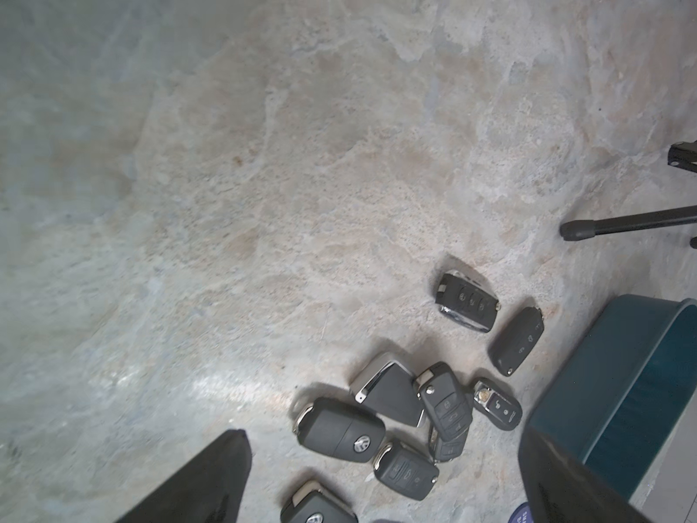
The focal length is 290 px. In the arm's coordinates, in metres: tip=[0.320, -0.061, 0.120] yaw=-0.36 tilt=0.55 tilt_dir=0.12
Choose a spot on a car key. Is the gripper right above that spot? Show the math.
Car key: pixel (337, 429)
Going straight down, the gripper lands at: (306, 322)
Gap right in the image ≈ 0.013 m
Gap up in the image ≈ -0.070 m
Image right, in the arm's axes = (cos(yaw), sin(yaw)) = (cos(-0.36), sin(-0.36)) = (0.936, -0.352)
Image up, in the arm's axes = (-sin(yaw), cos(yaw)) = (0.352, 0.936)
Move = gap right × image right + gap up × image up = 0.013 × (0.936, -0.352) + (-0.070) × (0.352, 0.936) = (-0.012, -0.070) m
New position = tip + move = (0.320, -0.061) + (-0.012, -0.070) = (0.308, -0.131) m
Distance to move = √((-0.012)² + (-0.070)²) = 0.071 m
Lined up (within 0.02 m)? 0.071 ≥ 0.02, so no
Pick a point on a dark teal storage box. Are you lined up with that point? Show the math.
Dark teal storage box: pixel (610, 407)
Going straight down, the gripper lands at: (306, 322)
Gap right in the image ≈ 0.263 m
Gap up in the image ≈ -0.107 m
Image right, in the arm's axes = (cos(yaw), sin(yaw)) = (cos(-0.36), sin(-0.36)) = (0.936, -0.352)
Image up, in the arm's axes = (-sin(yaw), cos(yaw)) = (0.352, 0.936)
Move = gap right × image right + gap up × image up = 0.263 × (0.936, -0.352) + (-0.107) × (0.352, 0.936) = (0.209, -0.193) m
New position = tip + move = (0.320, -0.061) + (0.209, -0.193) = (0.529, -0.254) m
Distance to move = √(0.209² + (-0.193)²) = 0.284 m
Lined up (within 0.02 m)? 0.284 ≥ 0.02, so no
